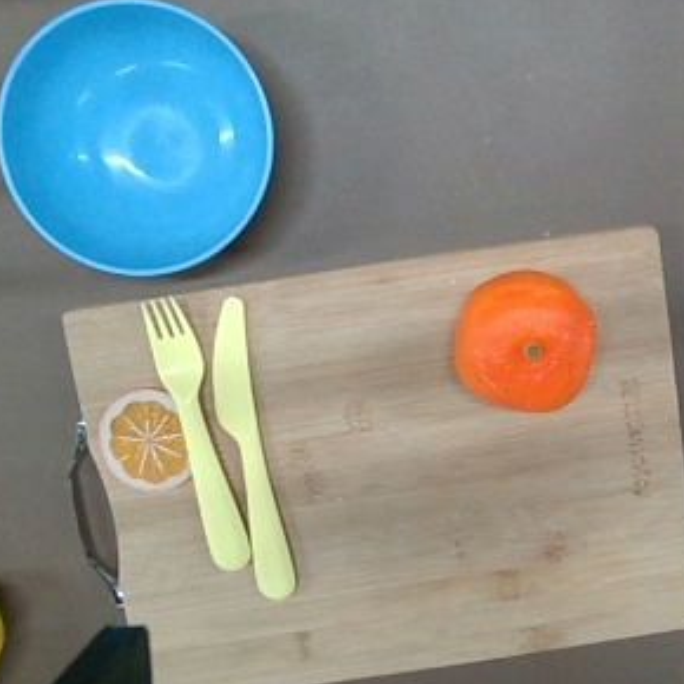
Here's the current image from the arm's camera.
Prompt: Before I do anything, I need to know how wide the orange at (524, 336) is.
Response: approximately 7.0cm

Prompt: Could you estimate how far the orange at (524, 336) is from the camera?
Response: approximately 44.8cm

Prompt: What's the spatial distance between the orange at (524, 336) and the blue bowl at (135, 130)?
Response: approximately 23.3cm

